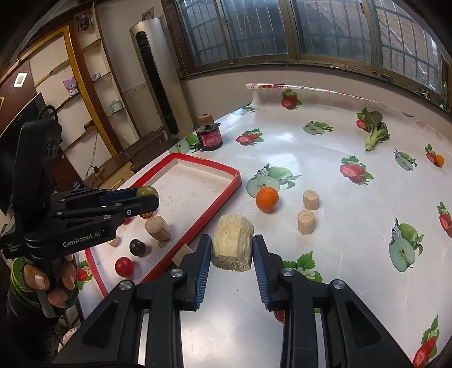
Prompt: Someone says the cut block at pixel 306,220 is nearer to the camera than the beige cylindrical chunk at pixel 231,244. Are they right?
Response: No

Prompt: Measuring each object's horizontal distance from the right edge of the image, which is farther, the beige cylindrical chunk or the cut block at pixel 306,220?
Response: The beige cylindrical chunk

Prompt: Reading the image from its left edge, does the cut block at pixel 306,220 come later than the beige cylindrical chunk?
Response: Yes

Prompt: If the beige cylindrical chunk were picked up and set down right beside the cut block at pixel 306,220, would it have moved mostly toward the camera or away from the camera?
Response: Away from the camera

